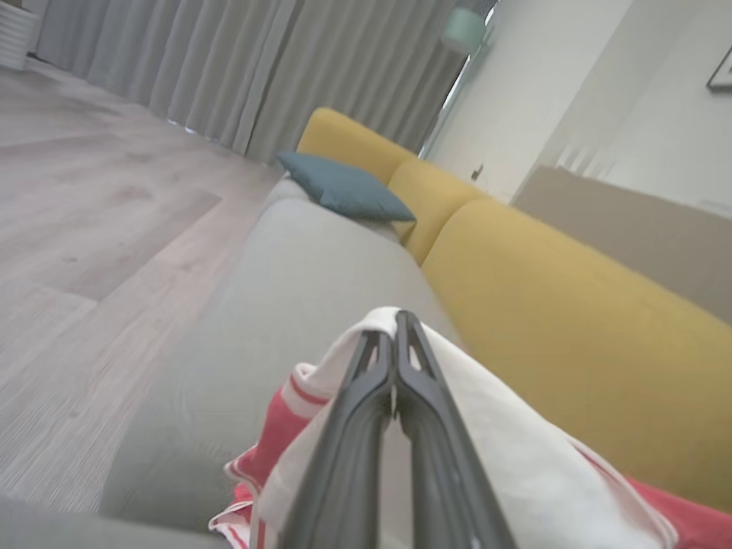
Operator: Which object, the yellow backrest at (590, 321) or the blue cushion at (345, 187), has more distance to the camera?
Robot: That would be the blue cushion.
